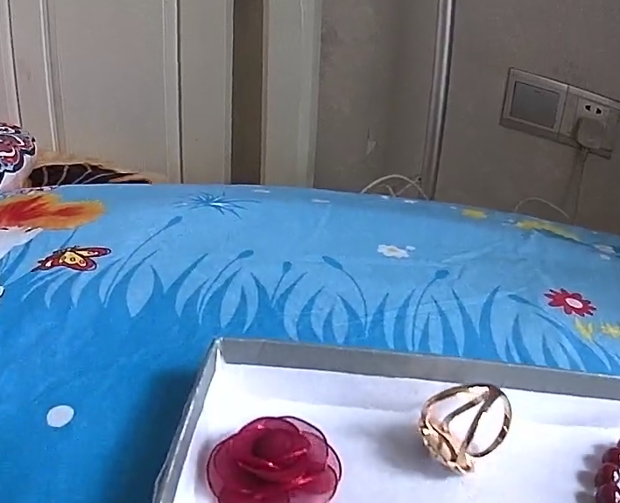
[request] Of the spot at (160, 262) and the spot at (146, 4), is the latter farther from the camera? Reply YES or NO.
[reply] YES
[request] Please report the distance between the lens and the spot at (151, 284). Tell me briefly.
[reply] Measured from the camera, the spot at (151, 284) is 30.7 centimetres away.
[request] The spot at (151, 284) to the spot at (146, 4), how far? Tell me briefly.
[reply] Straight-line distance, the spot at (151, 284) to the spot at (146, 4): 58.9 centimetres.
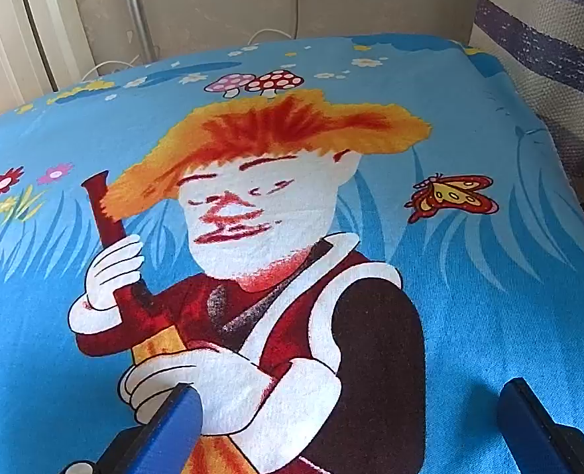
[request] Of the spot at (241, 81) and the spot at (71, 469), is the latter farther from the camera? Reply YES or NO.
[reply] NO
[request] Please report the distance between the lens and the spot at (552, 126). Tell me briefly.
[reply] Measured from the camera, the spot at (552, 126) is 23.8 centimetres away.
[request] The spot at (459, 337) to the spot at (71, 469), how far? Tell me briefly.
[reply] Straight-line distance, the spot at (459, 337) to the spot at (71, 469): 11.8 centimetres.
